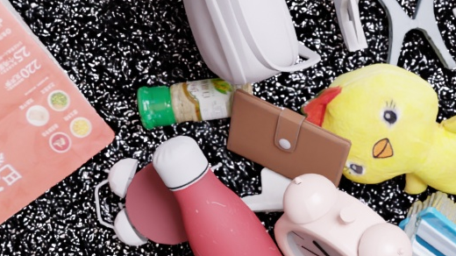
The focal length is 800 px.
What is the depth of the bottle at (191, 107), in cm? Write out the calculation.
Endpoints: (138, 108), (232, 96)
Physical size ≈ 9.3 cm
Apparent size = √((232 - 138)² + (108 - 96)²) = 95 px
Depth = focal length × physical size / apparent size = 800 × 9.3 / 95 = 78.3 cm
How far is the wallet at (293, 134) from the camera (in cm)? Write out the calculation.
Endpoints: (230, 117), (343, 168)
Physical size ≈ 12.1 cm
Apparent size = √((343 - 230)² + (168 - 117)²) = 124 px
Depth = focal length × physical size / apparent size = 800 × 12.1 / 124 = 78.1 cm
